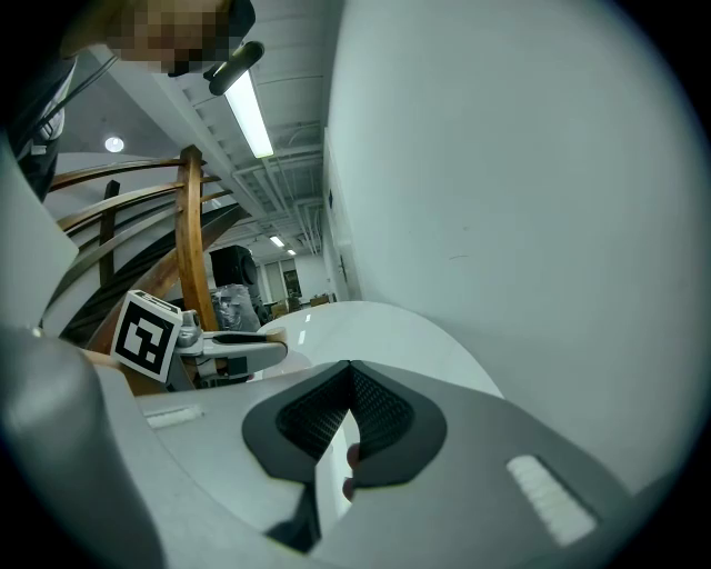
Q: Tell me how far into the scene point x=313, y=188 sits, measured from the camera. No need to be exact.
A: 2.3 metres
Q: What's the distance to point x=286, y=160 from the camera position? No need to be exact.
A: 1.5 metres
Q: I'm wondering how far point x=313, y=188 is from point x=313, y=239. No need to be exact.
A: 1.4 metres
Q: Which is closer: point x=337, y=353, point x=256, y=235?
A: Point x=337, y=353
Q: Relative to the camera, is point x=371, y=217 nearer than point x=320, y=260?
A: Yes
